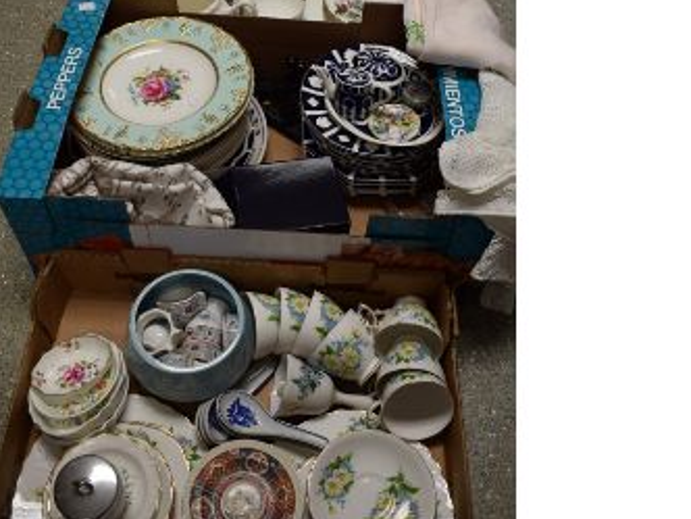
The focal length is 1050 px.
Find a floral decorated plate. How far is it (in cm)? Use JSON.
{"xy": [163, 88], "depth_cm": 132.3}
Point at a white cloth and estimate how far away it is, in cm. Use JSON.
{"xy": [488, 180], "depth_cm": 116.9}
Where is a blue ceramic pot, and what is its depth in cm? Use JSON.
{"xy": [200, 374], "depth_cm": 114.1}
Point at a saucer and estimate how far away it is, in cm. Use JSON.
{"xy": [371, 499], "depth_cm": 112.1}
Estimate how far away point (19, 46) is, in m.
1.725
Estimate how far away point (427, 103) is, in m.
1.335
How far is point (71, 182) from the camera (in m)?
1.212
